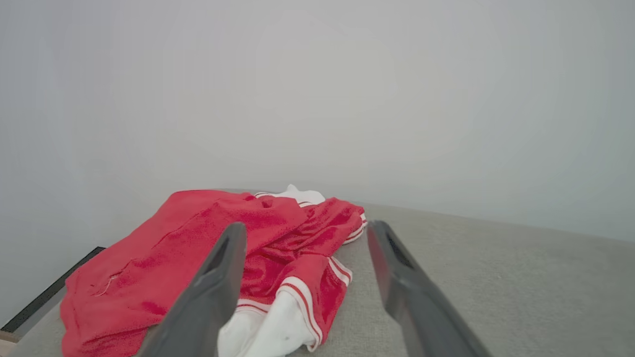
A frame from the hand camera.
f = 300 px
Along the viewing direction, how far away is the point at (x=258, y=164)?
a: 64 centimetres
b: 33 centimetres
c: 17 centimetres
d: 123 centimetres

a

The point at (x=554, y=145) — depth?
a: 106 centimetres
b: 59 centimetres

b

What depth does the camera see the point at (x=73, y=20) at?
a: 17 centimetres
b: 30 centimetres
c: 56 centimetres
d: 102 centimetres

c

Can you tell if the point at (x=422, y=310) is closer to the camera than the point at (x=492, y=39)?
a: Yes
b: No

a

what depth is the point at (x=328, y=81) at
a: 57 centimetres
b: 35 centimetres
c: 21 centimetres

a

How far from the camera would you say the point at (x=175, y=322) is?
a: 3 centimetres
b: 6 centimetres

b

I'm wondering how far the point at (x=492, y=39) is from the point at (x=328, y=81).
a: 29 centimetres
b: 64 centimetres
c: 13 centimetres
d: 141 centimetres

a

